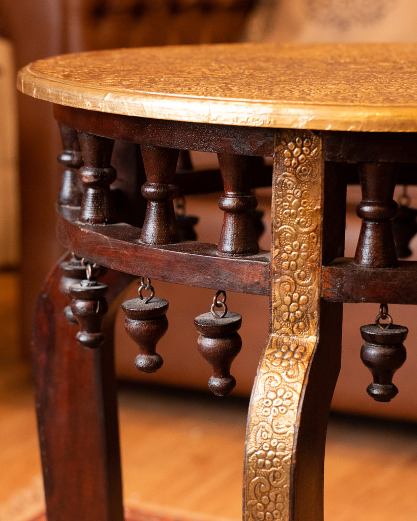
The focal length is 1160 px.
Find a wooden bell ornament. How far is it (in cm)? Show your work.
Location: (219, 344)
Edge pixels: (218, 291), (222, 395)
Apparent size = √((222 − 218)² + (395 − 291)²) = 104 px
True size ≈ 6.3 cm
Depth = focal length × true size ÷ apparent size = 1160 × 6.3 ÷ 104 = 70.3 cm
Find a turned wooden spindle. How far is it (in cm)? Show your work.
Location: (377, 215)
Edge pixels: (376, 266), (378, 163)
Apparent size = √((378 − 376)² + (266 − 163)²) = 103 px
True size ≈ 5.9 cm
Depth = focal length × true size ÷ apparent size = 1160 × 5.9 ÷ 103 = 66.4 cm
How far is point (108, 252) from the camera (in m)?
0.727
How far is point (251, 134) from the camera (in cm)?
65.8
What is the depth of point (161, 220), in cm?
71.1
